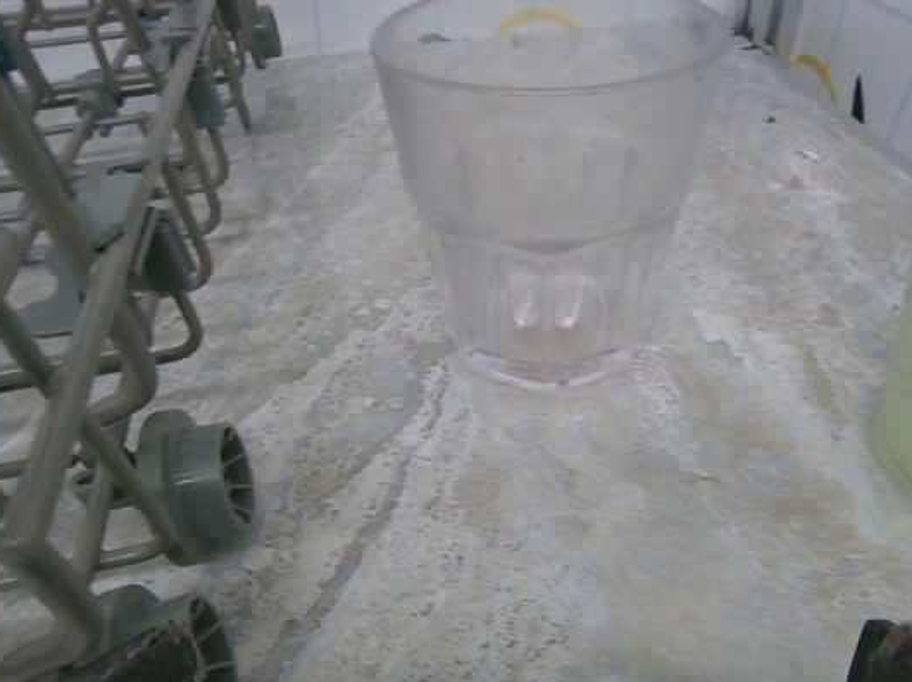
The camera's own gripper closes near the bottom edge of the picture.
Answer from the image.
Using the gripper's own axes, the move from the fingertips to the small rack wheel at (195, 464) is 7 centimetres left, 0 centimetres up and 5 centimetres forward.
